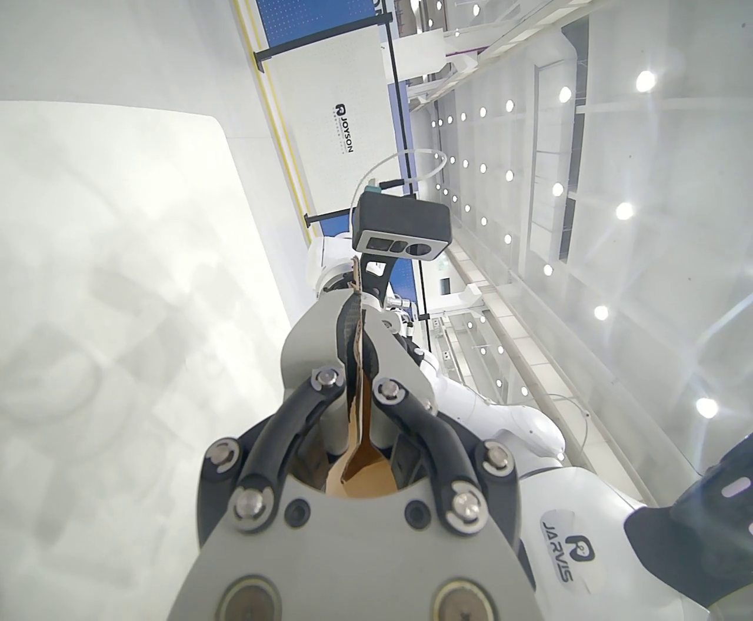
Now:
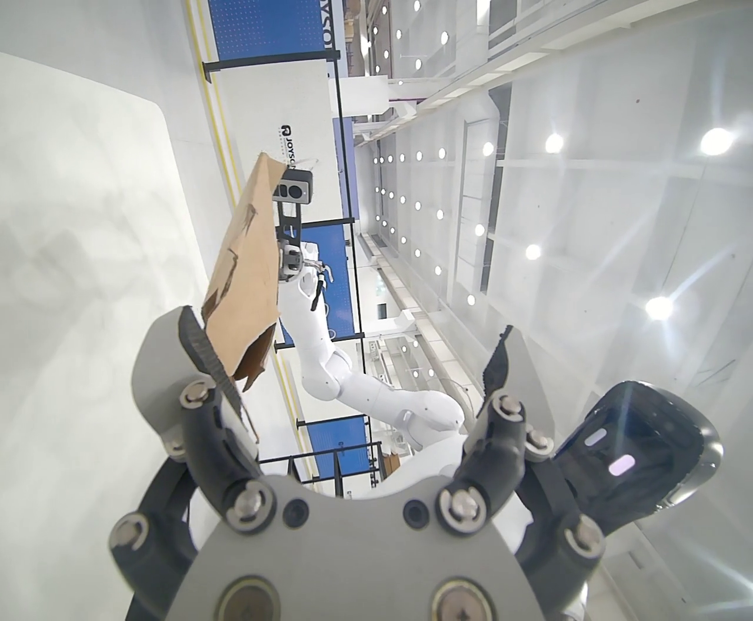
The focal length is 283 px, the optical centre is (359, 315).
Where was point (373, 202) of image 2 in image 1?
[433, 169]
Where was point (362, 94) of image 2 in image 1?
[416, 54]
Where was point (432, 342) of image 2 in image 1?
[502, 318]
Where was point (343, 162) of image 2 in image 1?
[401, 132]
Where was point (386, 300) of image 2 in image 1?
[450, 275]
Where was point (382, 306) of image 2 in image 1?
[445, 280]
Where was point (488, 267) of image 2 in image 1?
[569, 231]
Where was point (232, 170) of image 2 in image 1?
[289, 159]
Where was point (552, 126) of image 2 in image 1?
[643, 61]
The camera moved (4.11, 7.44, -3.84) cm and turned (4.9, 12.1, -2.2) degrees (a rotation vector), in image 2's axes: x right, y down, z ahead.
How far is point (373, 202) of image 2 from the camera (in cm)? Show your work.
Same point in image 1: (433, 169)
Lens distortion: small
Corrected for the turn = (433, 169) rotated by (-4.9, -12.1, 2.2) degrees = (375, 204)
Parallax in x = 375 - 373 = 2 px, too small to triangulate
Depth by eye ≈ 734.5 cm
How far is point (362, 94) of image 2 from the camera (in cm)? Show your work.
Same point in image 1: (416, 54)
Lens distortion: too large to triangulate
Depth by eye ≈ 471.6 cm
